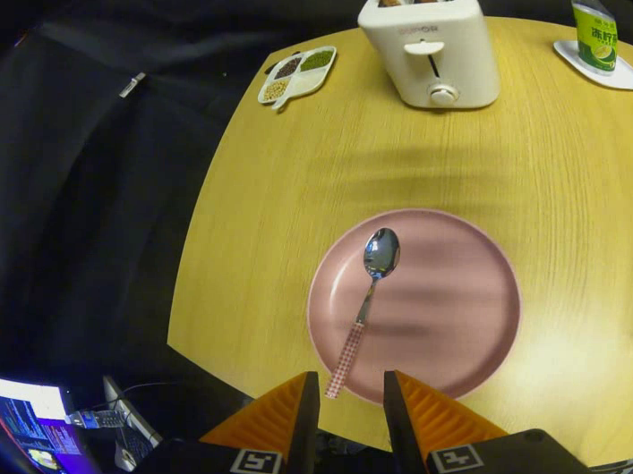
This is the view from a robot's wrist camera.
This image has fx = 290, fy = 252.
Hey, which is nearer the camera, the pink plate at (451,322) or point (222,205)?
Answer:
pink plate at (451,322)
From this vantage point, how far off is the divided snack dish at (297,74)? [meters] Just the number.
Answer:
0.499
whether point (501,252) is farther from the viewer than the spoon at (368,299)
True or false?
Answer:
False
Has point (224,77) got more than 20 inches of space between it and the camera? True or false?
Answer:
True
